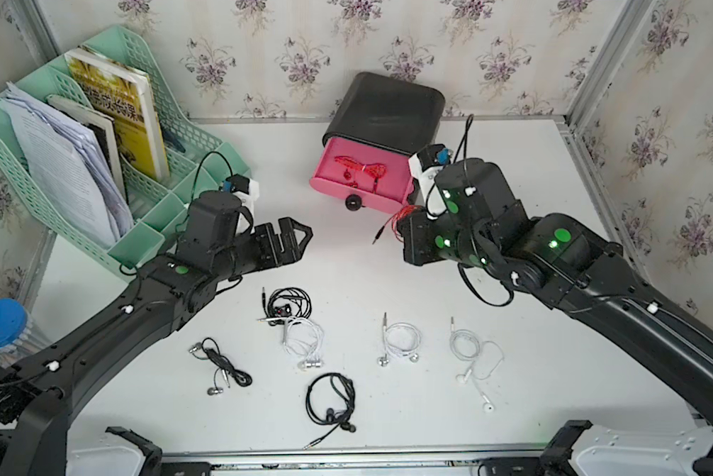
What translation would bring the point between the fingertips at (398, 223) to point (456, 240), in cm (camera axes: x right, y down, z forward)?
4.1, 0.4, -15.3
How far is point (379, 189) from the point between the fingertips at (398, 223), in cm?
20.1
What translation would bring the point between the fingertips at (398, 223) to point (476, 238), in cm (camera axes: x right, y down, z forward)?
4.3, -0.9, -22.1
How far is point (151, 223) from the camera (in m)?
0.948
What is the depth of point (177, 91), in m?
1.204
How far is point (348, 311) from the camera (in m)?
0.926
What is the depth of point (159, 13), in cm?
105.4
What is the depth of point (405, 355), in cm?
86.2
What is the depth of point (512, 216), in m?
0.541
